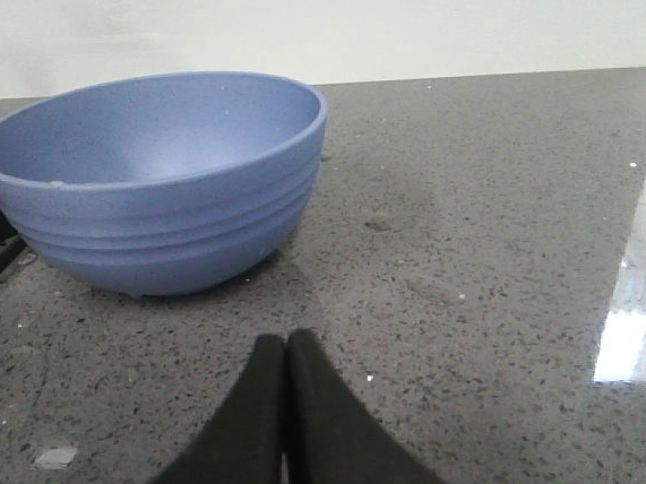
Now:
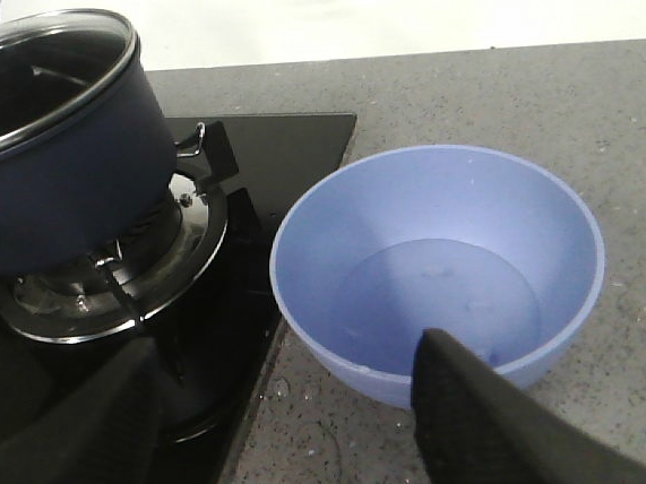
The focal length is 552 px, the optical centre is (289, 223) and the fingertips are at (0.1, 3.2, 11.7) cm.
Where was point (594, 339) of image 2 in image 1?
[342, 246]
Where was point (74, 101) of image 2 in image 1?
out of view
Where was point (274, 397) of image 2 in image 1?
out of view
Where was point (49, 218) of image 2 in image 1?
out of view
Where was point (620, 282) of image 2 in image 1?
[368, 209]
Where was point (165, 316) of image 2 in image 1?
out of view
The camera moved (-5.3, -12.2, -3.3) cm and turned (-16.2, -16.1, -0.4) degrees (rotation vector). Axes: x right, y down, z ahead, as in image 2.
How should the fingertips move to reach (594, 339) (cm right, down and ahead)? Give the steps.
Same point in image 1: (342, 246)
Lens distortion: small
Without the rotation = (342, 246) rotated by (16.2, 16.1, 0.4) degrees = (513, 83)
Disparity in y = 83 - 339 = -256 px
Pixels from centre = 83 - 223 = -140 px
Depth = (focal length * move down - pixels from centre * move ahead) / disparity = (552 * (-12.2) - (-140) * (-3.3)) / (-256) = (-6734.4 - 462) / (-256) = -7196.4 / (-256) = 28.1 cm
Right of the camera ≈ 15.3 cm
Down from the camera ≈ 5.9 cm
From the fingertips = (right, down, depth) - fingertips = (15.3, 5.9, 28.1) - (0.1, 3.2, 11.7) = (15.2, 2.7, 16.4) cm
Would closing now pinch that exact spot? no
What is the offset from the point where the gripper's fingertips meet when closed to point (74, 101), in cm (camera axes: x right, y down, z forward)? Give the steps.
Same point in image 1: out of view, so can't triangulate
Depth by eye ≈ 27.6 cm
Right of the camera = (x - centre x) * depth / focal length = (74 - 289) * 27.6 / 552 = -10.8 cm
Down from the camera = (y - centre y) * depth / focal length = (101 - 223) * 27.6 / 552 = -6.1 cm
From the fingertips = (right, down, depth) - fingertips = (-10.8, -6.1, 27.6) - (0.1, 3.2, 11.7) = (-10.9, -9.3, 15.9) cm
Would closing now pinch that exact spot? no
